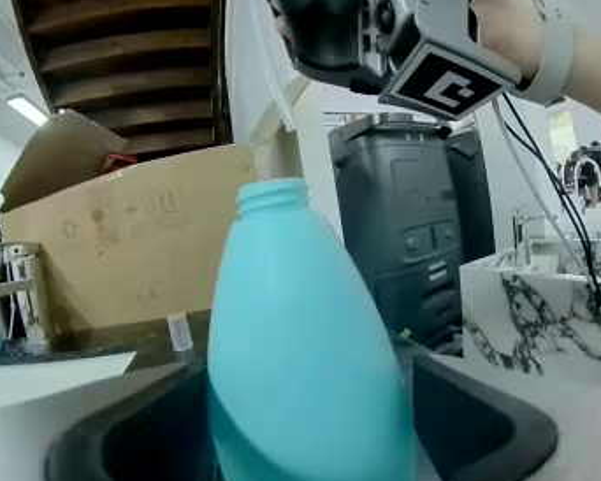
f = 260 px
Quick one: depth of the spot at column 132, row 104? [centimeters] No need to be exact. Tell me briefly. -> 167 cm.
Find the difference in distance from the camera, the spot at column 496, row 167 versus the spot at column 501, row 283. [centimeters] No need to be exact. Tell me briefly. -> Close to 44 cm.
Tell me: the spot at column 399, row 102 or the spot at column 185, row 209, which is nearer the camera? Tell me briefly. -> Looks like the spot at column 399, row 102.
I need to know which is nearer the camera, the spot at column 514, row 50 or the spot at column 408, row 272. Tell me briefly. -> Closer: the spot at column 514, row 50
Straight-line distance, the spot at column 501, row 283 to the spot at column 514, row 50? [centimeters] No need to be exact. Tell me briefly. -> approx 57 cm
